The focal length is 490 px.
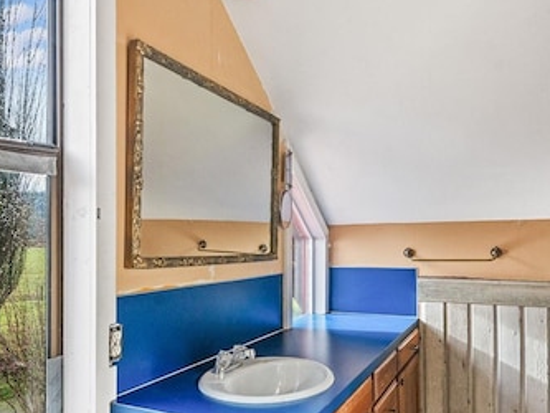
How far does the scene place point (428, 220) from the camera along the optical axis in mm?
2941

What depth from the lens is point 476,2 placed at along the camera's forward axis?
6.22 feet

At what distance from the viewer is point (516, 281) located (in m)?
2.74

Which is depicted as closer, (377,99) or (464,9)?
(464,9)

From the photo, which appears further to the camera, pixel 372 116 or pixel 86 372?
pixel 372 116

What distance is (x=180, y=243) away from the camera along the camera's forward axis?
1771mm

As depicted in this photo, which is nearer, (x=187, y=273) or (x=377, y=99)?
(x=187, y=273)

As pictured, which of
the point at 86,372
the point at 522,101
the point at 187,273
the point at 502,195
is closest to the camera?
the point at 86,372

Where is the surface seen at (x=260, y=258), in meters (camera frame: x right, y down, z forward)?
(-0.07, 0.25, 2.29)

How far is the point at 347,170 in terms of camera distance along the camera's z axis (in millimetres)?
2773

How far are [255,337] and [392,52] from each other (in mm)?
1405

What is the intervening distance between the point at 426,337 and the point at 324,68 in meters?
1.69

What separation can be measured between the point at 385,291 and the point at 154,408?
1.96 m

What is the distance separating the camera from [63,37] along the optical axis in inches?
54.9

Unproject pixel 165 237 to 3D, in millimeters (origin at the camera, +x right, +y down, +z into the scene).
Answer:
(-377, 107, 1691)

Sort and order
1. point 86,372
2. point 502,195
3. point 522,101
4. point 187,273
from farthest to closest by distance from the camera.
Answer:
point 502,195 → point 522,101 → point 187,273 → point 86,372

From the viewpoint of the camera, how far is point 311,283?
3118 millimetres

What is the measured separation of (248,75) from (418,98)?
31.0 inches

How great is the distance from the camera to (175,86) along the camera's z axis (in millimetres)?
1742

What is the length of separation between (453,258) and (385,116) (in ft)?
3.37

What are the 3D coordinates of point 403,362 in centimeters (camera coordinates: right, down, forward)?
(67, 81, 252)

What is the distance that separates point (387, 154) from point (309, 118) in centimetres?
46

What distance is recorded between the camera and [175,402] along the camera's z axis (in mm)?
1399
